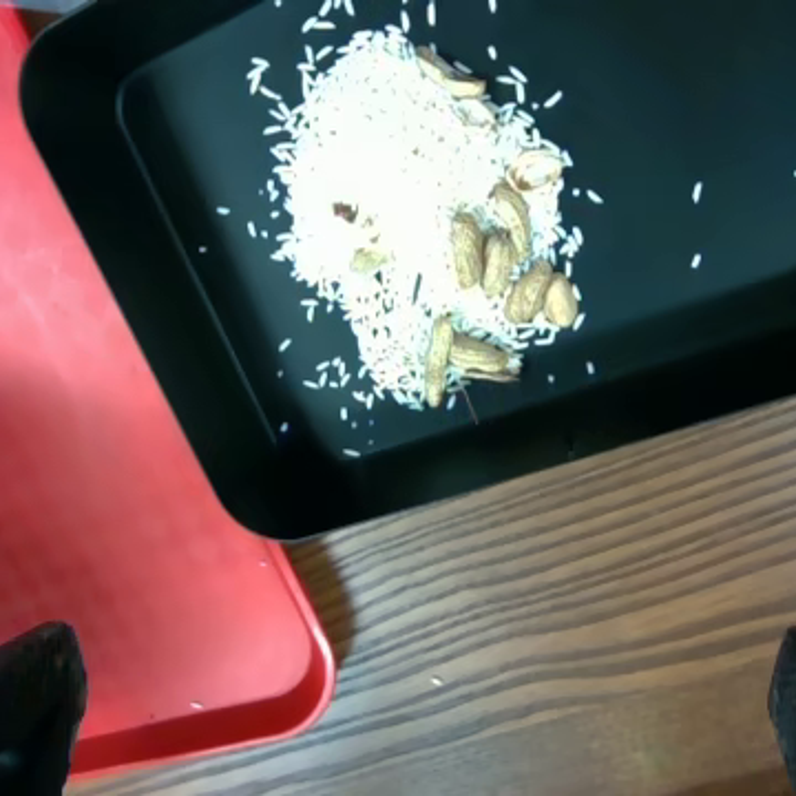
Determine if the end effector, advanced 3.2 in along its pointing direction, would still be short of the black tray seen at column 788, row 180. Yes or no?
Yes

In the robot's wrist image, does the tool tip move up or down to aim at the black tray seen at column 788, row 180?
Up

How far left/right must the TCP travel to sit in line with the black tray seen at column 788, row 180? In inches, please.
Right by 4.7 in

